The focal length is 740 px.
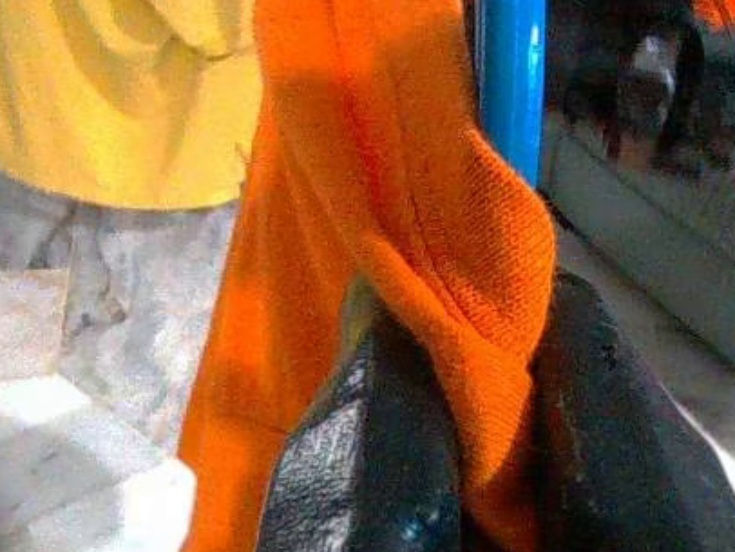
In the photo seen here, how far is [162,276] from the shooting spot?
44.55 inches

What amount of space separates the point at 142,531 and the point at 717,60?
87.3 cm

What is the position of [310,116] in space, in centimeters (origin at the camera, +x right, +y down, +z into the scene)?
(-0.6, -1.8, 8.4)

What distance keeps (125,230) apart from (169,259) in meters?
0.095

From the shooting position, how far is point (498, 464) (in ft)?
0.209

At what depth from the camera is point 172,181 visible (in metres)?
1.062

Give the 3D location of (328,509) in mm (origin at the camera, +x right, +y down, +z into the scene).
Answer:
(-3, 18, 58)

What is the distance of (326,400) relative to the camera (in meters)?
0.066

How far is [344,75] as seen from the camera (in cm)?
8.4

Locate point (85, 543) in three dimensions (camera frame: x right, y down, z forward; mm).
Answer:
(-321, 307, 866)

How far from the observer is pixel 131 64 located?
95.3 centimetres

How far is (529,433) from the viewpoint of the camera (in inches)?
2.58

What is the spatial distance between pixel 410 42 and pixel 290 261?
56mm

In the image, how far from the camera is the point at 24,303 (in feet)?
3.511

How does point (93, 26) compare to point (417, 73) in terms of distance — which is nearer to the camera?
point (417, 73)

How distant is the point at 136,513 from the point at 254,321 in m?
0.840

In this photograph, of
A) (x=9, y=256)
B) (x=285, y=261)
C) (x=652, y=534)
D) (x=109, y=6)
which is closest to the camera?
(x=652, y=534)

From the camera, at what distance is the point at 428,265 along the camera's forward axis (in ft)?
0.231

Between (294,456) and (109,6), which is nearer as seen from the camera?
(294,456)

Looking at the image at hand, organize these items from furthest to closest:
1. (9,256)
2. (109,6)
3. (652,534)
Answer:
(9,256), (109,6), (652,534)

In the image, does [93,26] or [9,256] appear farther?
[9,256]

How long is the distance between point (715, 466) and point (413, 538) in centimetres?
2.7

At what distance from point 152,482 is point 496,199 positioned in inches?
36.61
